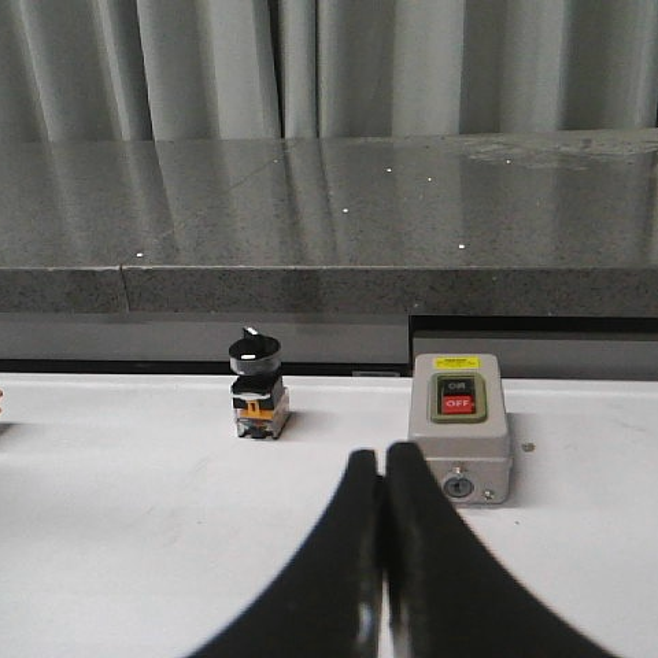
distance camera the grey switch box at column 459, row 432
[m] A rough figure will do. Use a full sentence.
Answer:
The distance from the camera to the grey switch box at column 459, row 432 is 0.38m.
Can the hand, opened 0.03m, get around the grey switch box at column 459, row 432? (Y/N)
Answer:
N
